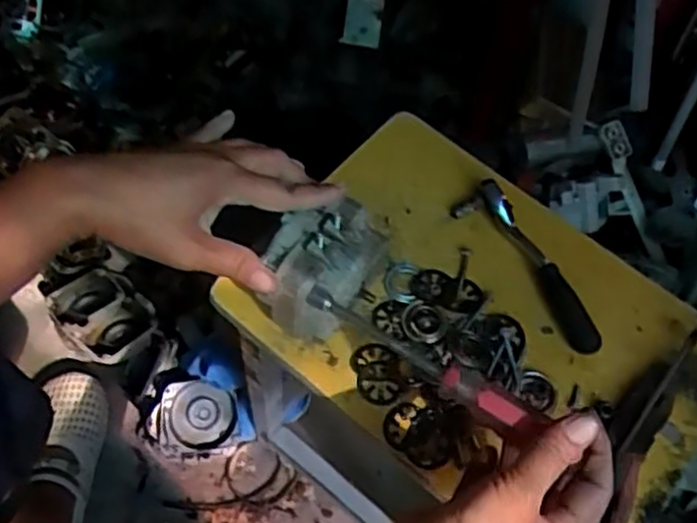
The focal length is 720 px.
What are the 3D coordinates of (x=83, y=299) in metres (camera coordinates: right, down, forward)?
(-0.323, 0.046, 0.878)

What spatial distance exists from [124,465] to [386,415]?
0.510 meters

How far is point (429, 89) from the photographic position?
1.085 metres

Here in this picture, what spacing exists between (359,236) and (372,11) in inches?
30.94

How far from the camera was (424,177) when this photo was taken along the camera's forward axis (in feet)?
1.869

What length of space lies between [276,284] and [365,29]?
819 millimetres

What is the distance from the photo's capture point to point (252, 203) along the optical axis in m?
0.443

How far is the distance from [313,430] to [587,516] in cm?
58.1

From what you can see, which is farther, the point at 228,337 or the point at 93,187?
the point at 228,337

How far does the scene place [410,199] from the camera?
0.561 metres

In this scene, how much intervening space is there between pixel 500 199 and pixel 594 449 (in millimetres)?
223

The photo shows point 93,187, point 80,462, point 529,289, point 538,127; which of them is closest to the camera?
point 93,187

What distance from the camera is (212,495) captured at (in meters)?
0.868

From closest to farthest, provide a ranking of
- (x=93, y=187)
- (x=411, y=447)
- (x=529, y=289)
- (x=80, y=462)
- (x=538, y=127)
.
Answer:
(x=93, y=187) < (x=411, y=447) < (x=529, y=289) < (x=80, y=462) < (x=538, y=127)

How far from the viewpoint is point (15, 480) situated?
573 millimetres

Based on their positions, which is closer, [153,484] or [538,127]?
[153,484]

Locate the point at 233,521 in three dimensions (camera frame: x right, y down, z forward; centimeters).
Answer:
(-13.5, 30.5, 84.6)

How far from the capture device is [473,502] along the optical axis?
0.343 metres

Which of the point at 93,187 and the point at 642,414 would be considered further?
the point at 642,414

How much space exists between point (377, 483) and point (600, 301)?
19.21 inches

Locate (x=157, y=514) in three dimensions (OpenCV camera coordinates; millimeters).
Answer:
(-224, 298, 848)

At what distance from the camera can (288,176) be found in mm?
459

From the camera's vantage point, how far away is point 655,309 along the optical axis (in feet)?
1.774
